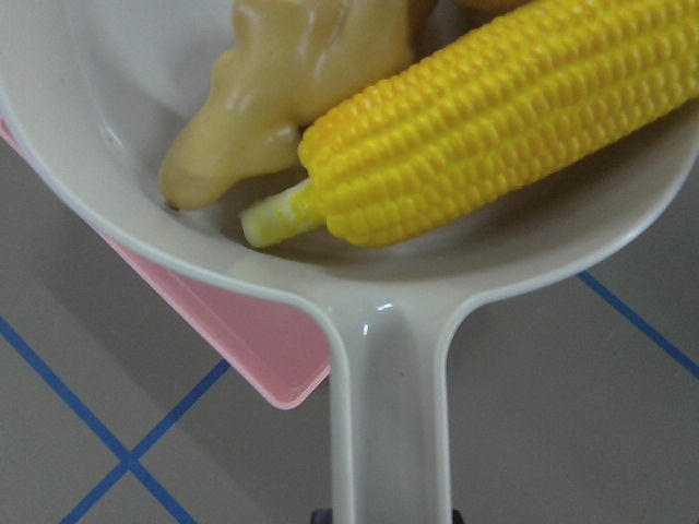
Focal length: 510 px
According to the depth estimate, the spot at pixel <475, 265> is 159 mm from the camera.
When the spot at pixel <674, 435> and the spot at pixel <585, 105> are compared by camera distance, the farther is the spot at pixel <674, 435>.
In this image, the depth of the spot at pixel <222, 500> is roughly 424 mm.
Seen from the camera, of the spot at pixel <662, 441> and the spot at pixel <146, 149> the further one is the spot at pixel <662, 441>.
